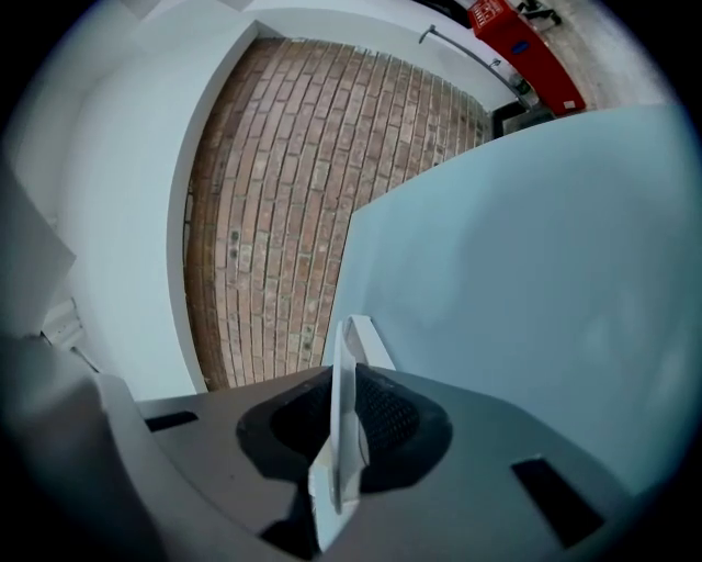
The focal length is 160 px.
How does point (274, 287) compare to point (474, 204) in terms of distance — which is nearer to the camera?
point (474, 204)

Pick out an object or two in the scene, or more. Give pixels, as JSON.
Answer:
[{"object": "plate", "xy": [349, 368]}, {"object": "table", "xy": [527, 276]}]

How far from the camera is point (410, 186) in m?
0.222

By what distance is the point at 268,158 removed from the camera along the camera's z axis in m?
0.507

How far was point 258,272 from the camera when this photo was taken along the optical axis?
627mm

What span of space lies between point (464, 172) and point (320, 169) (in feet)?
1.922

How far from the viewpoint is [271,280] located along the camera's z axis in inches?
25.41

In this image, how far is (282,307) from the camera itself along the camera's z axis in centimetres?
68.6

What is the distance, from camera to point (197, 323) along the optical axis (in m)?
0.637

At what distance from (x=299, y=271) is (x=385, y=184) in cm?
49.4

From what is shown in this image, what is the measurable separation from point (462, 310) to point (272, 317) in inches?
28.99

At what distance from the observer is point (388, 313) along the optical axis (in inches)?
8.77

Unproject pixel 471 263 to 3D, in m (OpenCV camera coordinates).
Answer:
(0.093, -0.015, 0.111)

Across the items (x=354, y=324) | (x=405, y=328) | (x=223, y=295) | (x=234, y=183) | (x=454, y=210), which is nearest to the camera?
(x=454, y=210)

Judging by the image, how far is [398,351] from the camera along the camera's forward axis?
180 mm

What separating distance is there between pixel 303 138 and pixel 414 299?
27.84 inches

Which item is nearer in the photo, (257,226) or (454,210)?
(454,210)

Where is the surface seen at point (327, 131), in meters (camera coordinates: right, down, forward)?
(-0.090, -0.593, 0.508)
